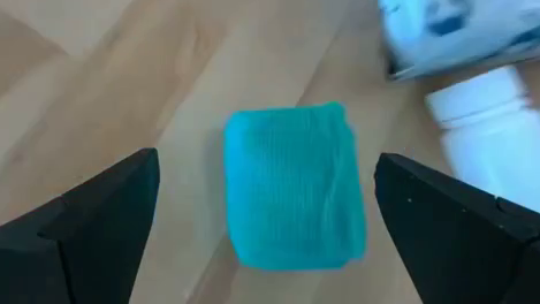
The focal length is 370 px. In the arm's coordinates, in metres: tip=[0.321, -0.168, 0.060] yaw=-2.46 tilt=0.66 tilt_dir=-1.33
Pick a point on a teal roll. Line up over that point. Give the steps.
Teal roll: at (294, 185)
Going straight down, the gripper lands at: (251, 168)
Error right in the picture ≈ 0.013 m
Error up in the picture ≈ -0.006 m
Picture right, in the arm's axes = (cos(yaw), sin(yaw)) = (cos(-2.46), sin(-2.46)) = (-0.777, -0.630)
Picture up, in the arm's axes = (-sin(yaw), cos(yaw)) = (0.630, -0.777)
Move = error right * picture right + error up * picture up = 0.013 * (-0.777, -0.630) + (-0.006) * (0.630, -0.777) = (-0.014, -0.004) m
Goal = tip + move = (0.321, -0.168) + (-0.014, -0.004) = (0.307, -0.172) m
Distance to move = sqrt((-0.014)^2 + (-0.004)^2) = 0.015 m
Lined up to begin with (within 0.02 m)? 0.015 < 0.02, so yes
